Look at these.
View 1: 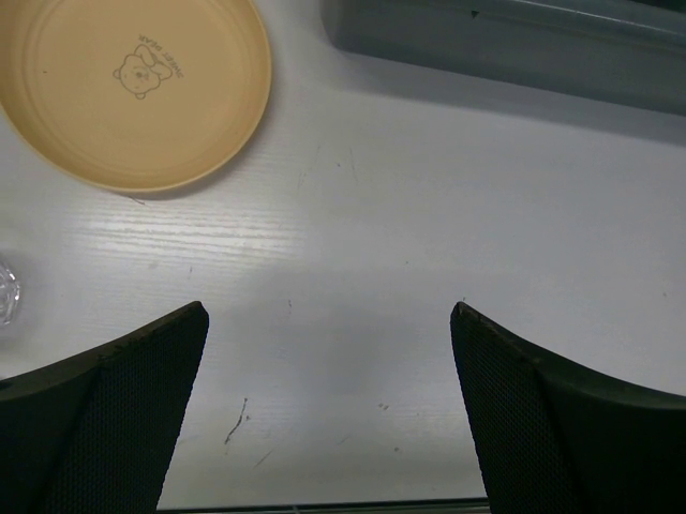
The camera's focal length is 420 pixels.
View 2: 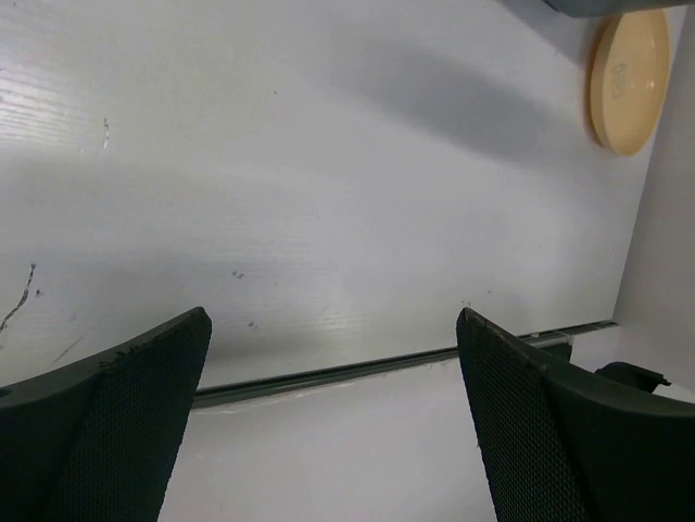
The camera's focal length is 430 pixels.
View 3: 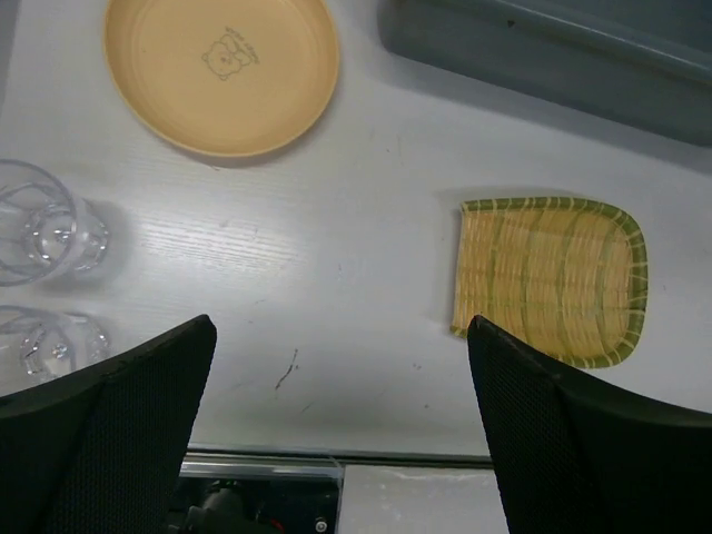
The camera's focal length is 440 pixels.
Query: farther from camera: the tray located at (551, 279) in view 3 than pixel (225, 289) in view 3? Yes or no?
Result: yes
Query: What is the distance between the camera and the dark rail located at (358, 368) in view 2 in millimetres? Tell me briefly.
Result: It's 391mm away.
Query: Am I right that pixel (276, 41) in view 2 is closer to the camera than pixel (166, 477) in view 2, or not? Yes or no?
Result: no
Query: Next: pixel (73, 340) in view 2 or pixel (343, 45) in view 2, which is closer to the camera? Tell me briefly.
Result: Pixel (73, 340) in view 2, it seems.
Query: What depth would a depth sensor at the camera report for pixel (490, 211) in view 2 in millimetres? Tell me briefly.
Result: About 458mm.
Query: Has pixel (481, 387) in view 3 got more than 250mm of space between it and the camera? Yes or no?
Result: no
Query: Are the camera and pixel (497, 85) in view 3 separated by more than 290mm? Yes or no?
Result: yes
